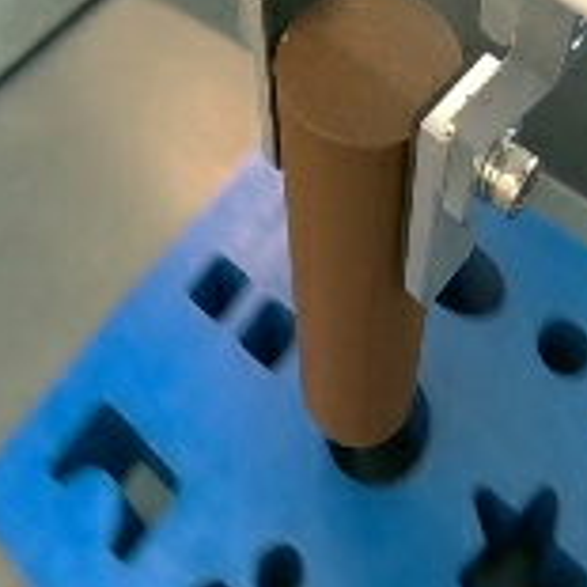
[request] Let me check the distance from the spot at pixel (437,528) to the blue block near (142,441).
[reply] 0.123 m
[request] Let me check the distance from the spot at pixel (528,585) to the peg near (354,251).
[reply] 0.171 m
[request] Let me check the distance from the spot at pixel (1,554) to the spot at pixel (111,505).
[reply] 0.089 m
[request] Let me check the distance from the spot at pixel (316,28) to the spot at pixel (176,157).
[reply] 0.275 m
[request] Is the camera closer to the peg near (354,251) than to the blue block near (142,441)? Yes or no?
[reply] yes
[request] Which has the lower depth value, the spot at pixel (176,157) or the spot at pixel (528,585)?
[reply] the spot at pixel (528,585)
[request] Where along the depth axis is the spot at pixel (289,301), counting from the camera?
[reply] 0.265 m
